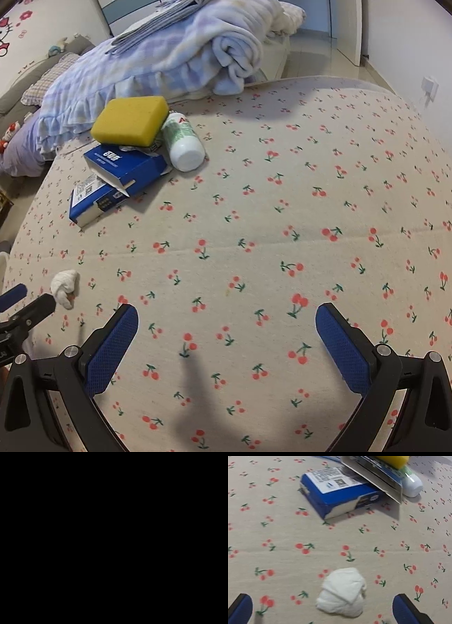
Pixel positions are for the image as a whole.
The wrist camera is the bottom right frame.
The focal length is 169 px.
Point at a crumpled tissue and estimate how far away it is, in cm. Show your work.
Position in the image: (343, 592)
Edges: (321, 587), (363, 594)
Size in pixels = sqrt((363 - 321)^2 + (594 - 587)^2) = 43 px
Real size ≈ 3.4 cm
Depth = focal length * real size / size in pixels = 169 * 3.4 / 43 = 13.4 cm
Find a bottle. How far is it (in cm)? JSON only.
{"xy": [411, 482], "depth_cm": 21.6}
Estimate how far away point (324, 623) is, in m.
0.128
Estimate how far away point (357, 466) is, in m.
0.183
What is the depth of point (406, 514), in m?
0.211
